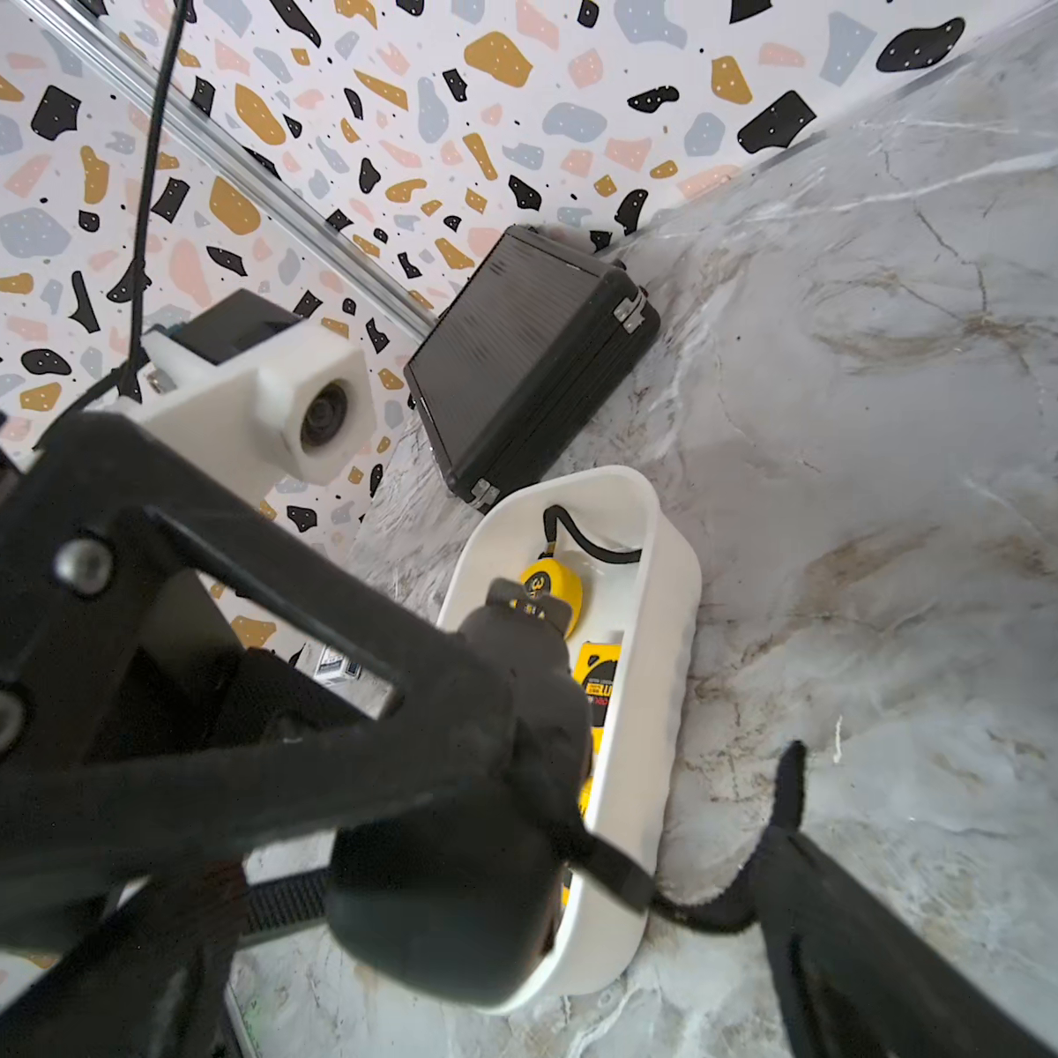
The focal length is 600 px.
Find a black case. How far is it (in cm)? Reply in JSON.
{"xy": [546, 328], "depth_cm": 47.0}
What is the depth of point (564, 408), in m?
0.470
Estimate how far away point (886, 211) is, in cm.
35.3
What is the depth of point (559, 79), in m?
0.515
